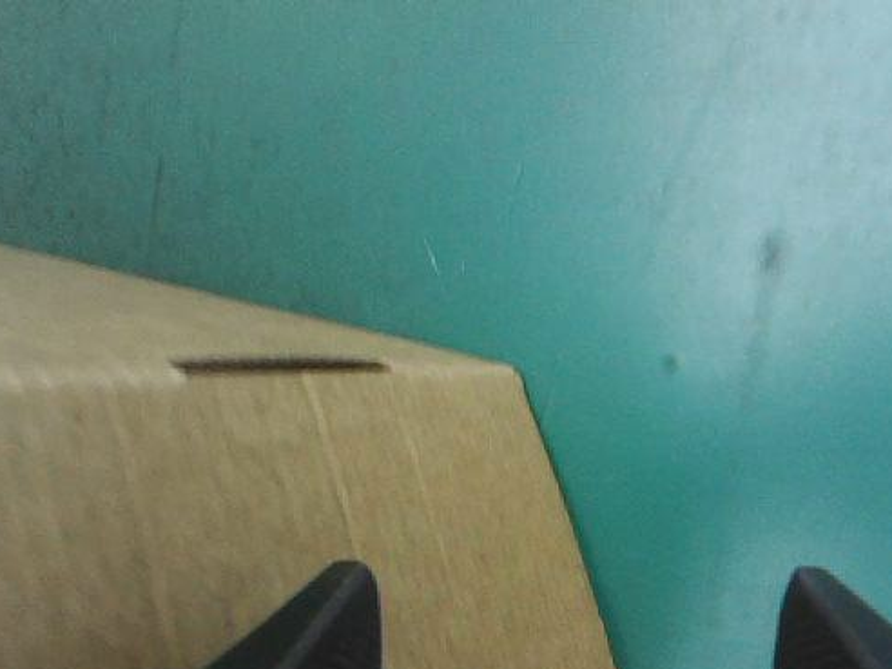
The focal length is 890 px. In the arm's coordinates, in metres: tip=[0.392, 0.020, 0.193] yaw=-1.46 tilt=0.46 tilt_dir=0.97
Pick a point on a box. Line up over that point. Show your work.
Box: at (196, 448)
Spot straight below the gripper: (728, 492)
Gap right in the image ≈ -0.056 m
Gap up in the image ≈ 0.022 m
Image right, in the arm's axes = (cos(yaw), sin(yaw)) = (cos(-1.46), sin(-1.46)) = (0.111, -0.994)
Image up, in the arm's axes = (-sin(yaw), cos(yaw)) = (0.994, 0.111)
Move = gap right × image right + gap up × image up = -0.056 × (0.111, -0.994) + 0.022 × (0.994, 0.111) = (0.016, 0.058) m
Goal = tip + move = (0.392, 0.020) + (0.016, 0.058) = (0.408, 0.078) m
Distance to move = √(0.016² + 0.058²) = 0.060 m
Lined up to begin with (within 0.02 m)? 0.060 ≥ 0.02, so no
